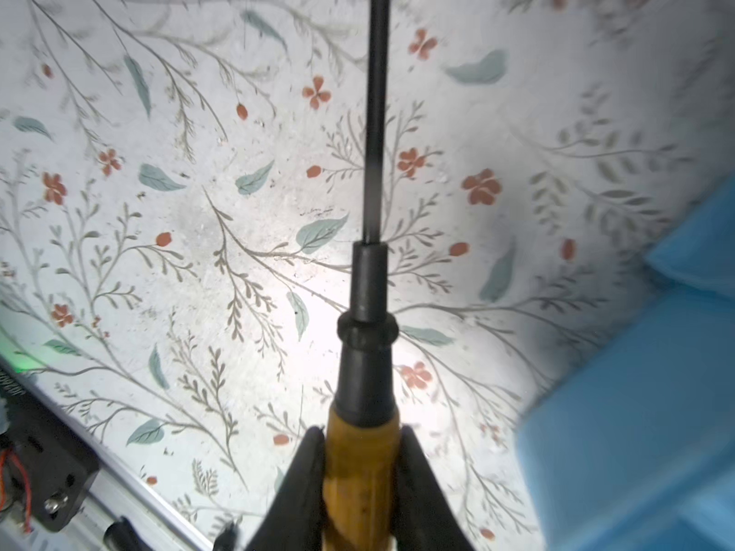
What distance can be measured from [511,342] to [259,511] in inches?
7.25

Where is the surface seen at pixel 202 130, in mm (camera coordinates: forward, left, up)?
(167, 91, 75)

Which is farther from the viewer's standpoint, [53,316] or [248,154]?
[53,316]

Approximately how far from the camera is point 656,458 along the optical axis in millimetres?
92

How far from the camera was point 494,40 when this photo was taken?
13.8 cm

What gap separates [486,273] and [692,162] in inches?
3.66

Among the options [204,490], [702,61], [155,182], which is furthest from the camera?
[204,490]

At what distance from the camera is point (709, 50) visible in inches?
4.97

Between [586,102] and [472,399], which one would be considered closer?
[586,102]

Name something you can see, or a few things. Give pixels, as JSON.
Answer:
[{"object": "screwdriver", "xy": [364, 334]}]

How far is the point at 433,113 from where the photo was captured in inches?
5.78

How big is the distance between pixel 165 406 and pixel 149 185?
0.430ft

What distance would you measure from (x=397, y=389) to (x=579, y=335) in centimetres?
9.4

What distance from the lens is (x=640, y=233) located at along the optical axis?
140 millimetres

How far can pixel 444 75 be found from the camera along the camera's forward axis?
0.144 meters

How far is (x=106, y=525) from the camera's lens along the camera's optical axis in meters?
0.226

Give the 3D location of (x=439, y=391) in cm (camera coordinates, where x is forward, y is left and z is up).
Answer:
(16.8, -3.8, -5.8)

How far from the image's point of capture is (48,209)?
0.633ft
